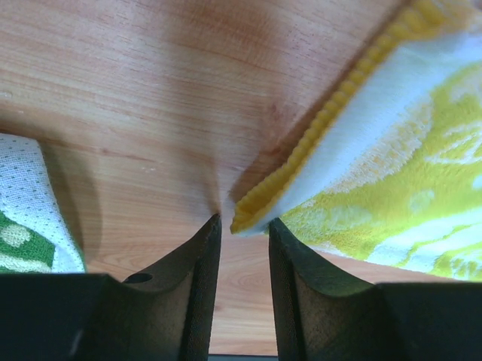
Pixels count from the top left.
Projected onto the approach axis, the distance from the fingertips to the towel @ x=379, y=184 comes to 8 millimetres.
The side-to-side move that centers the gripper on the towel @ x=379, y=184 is 64 millimetres right.
